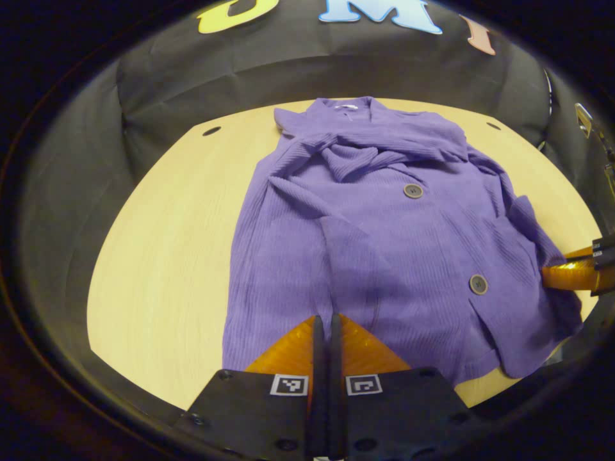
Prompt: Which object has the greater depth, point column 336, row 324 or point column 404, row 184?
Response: Point column 404, row 184.

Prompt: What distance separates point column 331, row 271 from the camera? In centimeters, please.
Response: ~16.4 cm.

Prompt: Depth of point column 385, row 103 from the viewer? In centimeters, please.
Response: ~49.0 cm.

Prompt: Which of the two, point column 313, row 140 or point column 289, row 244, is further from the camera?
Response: Point column 313, row 140.

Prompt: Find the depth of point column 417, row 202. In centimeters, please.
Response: ~20.4 cm.

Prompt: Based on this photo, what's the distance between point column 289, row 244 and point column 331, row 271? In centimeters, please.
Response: ~5.2 cm.

